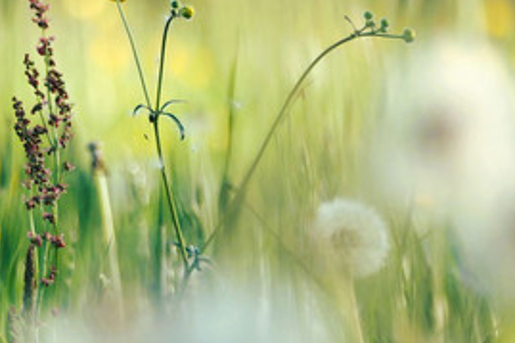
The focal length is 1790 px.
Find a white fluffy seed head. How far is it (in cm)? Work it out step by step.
Pixel: (448, 127)
Opposite edges: (410, 207), (487, 45)
Size in pixels = sqrt((487 - 410)**2 + (207 - 45)**2) = 179 px
Physical size ~ 4.7 cm
Depth = focal length * physical size / size in pixels = 1790 * 4.7 / 179 = 47.0 cm
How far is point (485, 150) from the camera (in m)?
0.448
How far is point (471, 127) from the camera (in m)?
0.454
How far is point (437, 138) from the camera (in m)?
0.460
